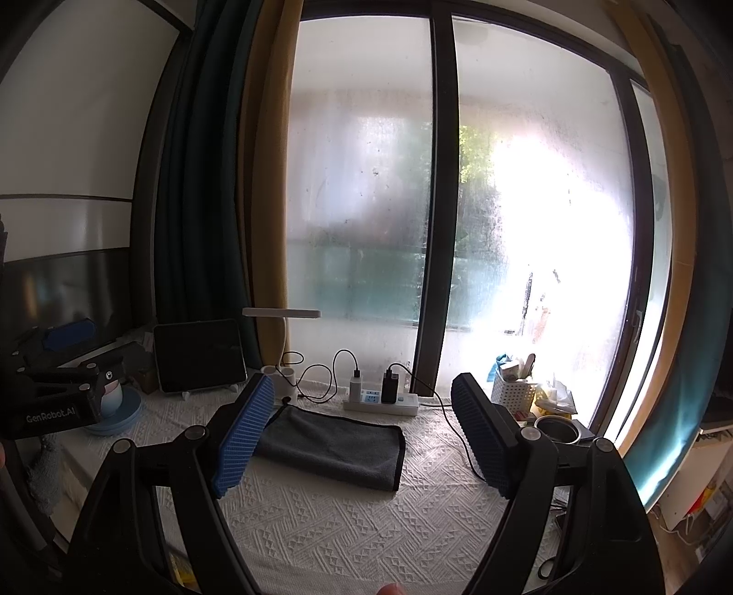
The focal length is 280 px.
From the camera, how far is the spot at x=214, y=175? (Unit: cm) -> 64.3 cm
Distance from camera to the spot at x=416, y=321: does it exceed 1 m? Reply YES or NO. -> NO
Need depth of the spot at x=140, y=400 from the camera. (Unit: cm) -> 46.5 cm
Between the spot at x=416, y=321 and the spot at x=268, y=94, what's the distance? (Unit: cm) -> 78.2 cm
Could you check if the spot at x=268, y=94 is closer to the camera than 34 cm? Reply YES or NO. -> NO
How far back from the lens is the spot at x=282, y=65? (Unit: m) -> 0.525 m
